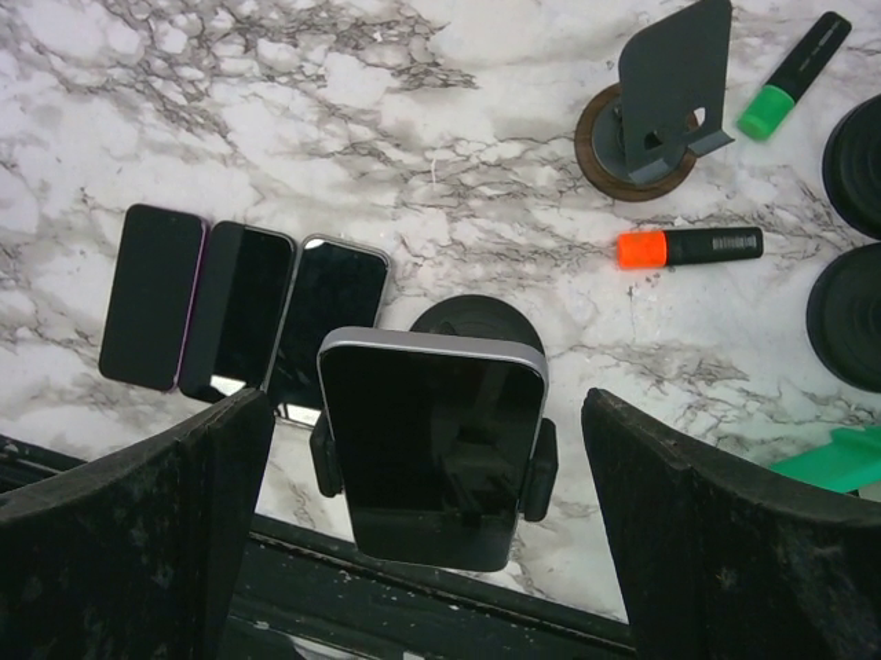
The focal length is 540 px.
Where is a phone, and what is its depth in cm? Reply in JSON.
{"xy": [163, 241], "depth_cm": 43.1}
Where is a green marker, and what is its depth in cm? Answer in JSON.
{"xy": [812, 54], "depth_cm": 39.2}
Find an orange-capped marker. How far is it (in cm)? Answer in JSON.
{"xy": [677, 246], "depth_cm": 39.6}
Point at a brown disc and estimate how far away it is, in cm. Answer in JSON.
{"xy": [625, 191], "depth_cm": 40.9}
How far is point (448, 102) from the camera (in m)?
0.426
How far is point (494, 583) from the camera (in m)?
0.421
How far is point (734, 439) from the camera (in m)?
0.408
